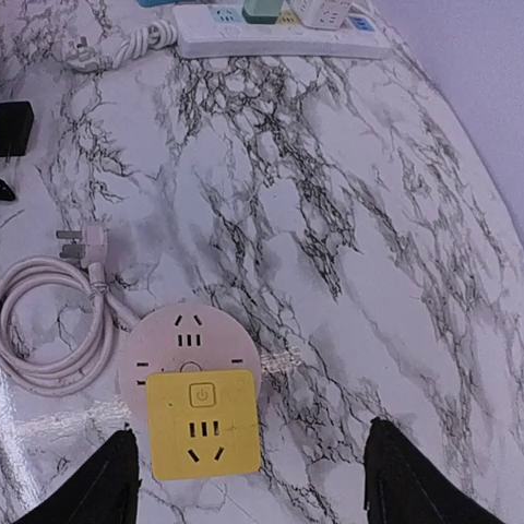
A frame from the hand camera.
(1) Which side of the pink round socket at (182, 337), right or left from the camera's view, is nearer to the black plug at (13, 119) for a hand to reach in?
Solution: Left
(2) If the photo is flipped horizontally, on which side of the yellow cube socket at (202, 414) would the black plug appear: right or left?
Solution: Right
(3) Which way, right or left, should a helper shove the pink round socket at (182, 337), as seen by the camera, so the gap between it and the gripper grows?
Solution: Left
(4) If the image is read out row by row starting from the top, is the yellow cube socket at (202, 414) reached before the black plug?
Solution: No
